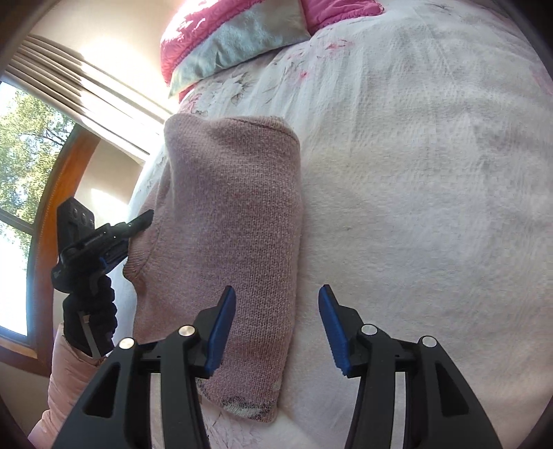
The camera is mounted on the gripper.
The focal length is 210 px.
Point (419,170) appears at a camera distance of 133 mm.
The scene depth at point (260,367) is 145 mm.
Looking through the camera, point (250,312) is about 147 mm away.
For point (330,246) versus point (389,338), closer to the camera is point (389,338).
Point (257,161) lies at roughly 155 mm from the camera.
The image puts point (415,391) at a depth of 47 mm.
Measured point to point, point (419,170) and point (389,338) are 131 mm apart.
